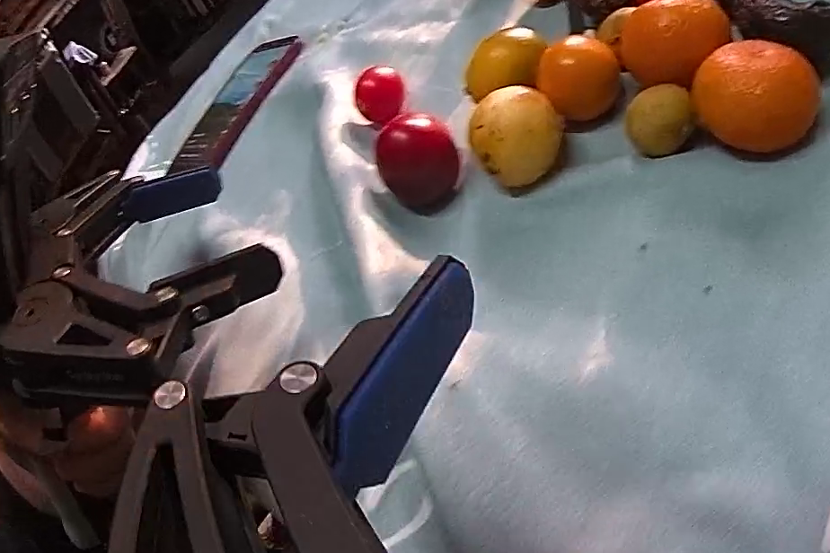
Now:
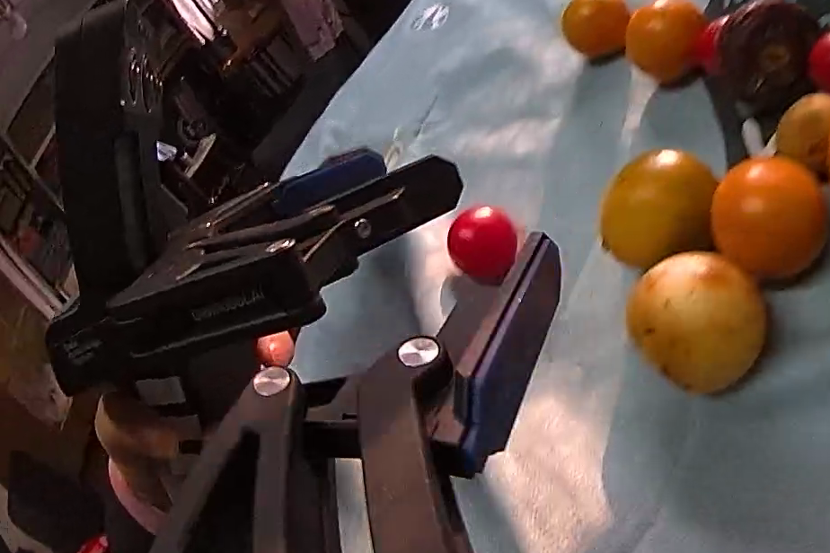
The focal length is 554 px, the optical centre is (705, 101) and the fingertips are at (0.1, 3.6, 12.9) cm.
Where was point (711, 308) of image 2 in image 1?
[522, 112]
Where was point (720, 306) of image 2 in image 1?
[528, 112]
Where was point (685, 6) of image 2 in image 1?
out of view
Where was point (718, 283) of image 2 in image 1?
[531, 100]
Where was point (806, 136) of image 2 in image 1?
[615, 29]
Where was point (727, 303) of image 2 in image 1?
[533, 112]
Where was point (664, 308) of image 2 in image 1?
[491, 110]
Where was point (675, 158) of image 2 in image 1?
[525, 34]
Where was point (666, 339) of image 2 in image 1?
[488, 131]
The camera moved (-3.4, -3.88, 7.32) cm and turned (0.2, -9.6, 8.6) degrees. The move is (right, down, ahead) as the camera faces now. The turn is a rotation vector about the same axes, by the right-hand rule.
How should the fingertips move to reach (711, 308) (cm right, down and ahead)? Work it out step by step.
In image 1: (522, 112)
Lens distortion: small
Without the rotation = (522, 112) rotated by (-0.2, 9.6, -8.6) degrees = (624, 133)
Disparity in y = 133 - 308 = -175 px
Pixels from centre = 133 - 101 = 32 px
Depth = (focal length * move down - pixels from centre * move ahead) / disparity = (554 * (-3.88) - 32 * 7.32) / (-175) = (-2149.52 - 234.24) / (-175) = -2383.76 / (-175) = 13.6 cm
Right of the camera: about 0.2 cm
Down from the camera: about 5.3 cm
Offset = (right, down, depth) - fingertips = (0.2, 5.3, 13.6) - (0.1, 3.6, 12.9) = (0.1, 1.7, 0.7) cm
Between the fingers? maybe
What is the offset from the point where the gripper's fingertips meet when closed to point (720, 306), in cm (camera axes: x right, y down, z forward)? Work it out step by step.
In image 1: (528, 112)
Lens distortion: small
Without the rotation = (528, 112) rotated by (-0.2, 9.6, -8.6) degrees = (629, 132)
Disparity in y = 132 - 306 = -174 px
Pixels from centre = 132 - 101 = 31 px
Depth = (focal length * move down - pixels from centre * move ahead) / disparity = (554 * (-3.88) - 31 * 7.32) / (-174) = (-2149.52 - 226.92) / (-174) = -2376.44 / (-174) = 13.7 cm
Right of the camera: about 0.4 cm
Down from the camera: about 5.3 cm
Offset = (right, down, depth) - fingertips = (0.4, 5.3, 13.7) - (0.1, 3.6, 12.9) = (0.3, 1.7, 0.8) cm
Between the fingers? no
